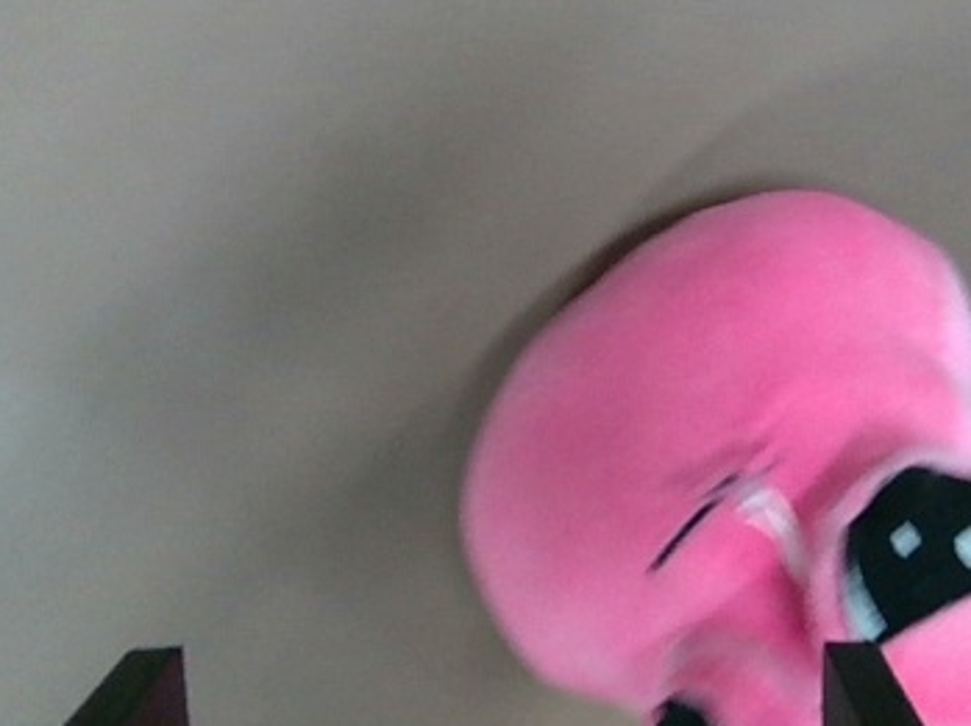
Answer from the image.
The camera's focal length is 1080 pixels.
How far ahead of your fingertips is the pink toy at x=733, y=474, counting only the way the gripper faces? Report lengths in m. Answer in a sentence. Ignoring sideways offset, the pink toy at x=733, y=474 is ahead of the fingertips along the gripper's pointing direction by 0.112 m.
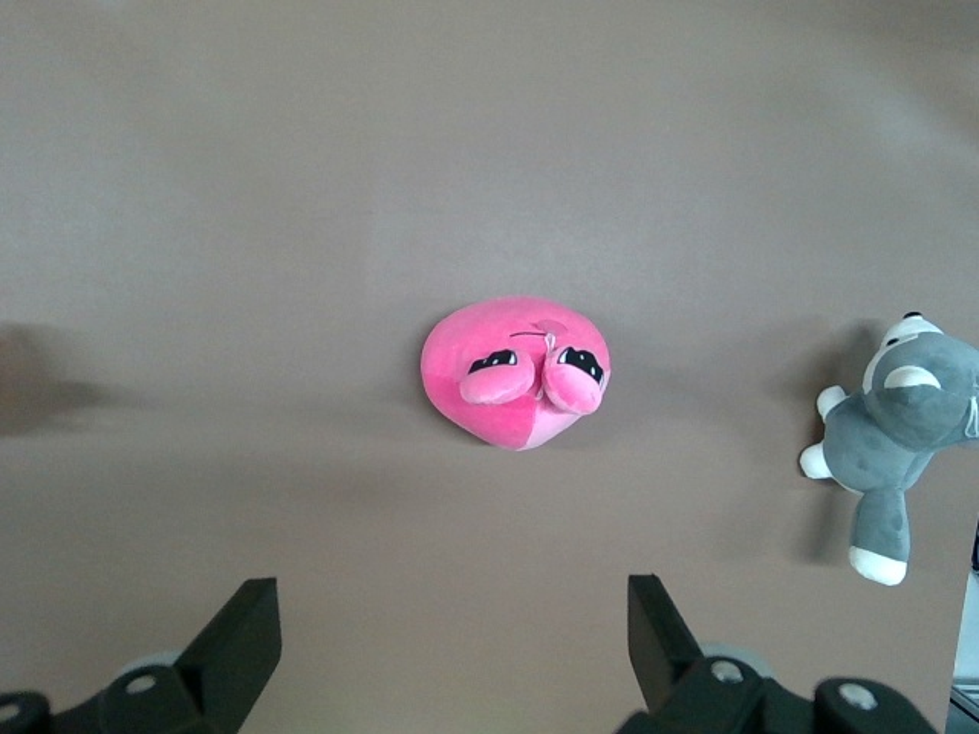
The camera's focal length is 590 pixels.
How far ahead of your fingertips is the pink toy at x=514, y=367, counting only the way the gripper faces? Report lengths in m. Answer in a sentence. Ignoring sideways offset, the pink toy at x=514, y=367 is ahead of the fingertips along the gripper's pointing direction by 0.314 m.
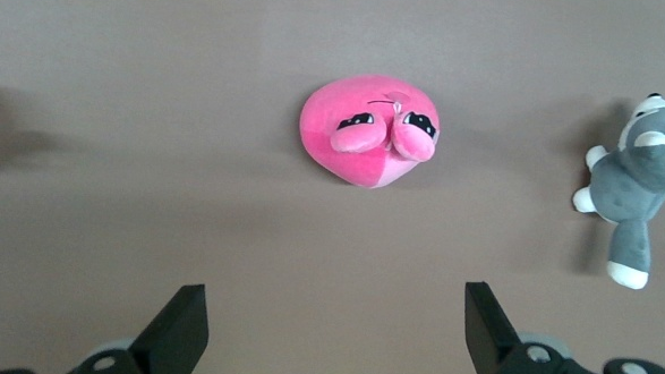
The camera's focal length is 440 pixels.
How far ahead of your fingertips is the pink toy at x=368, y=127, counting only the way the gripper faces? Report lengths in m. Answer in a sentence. Ignoring sideways offset, the pink toy at x=368, y=127 is ahead of the fingertips along the gripper's pointing direction by 0.314 m.
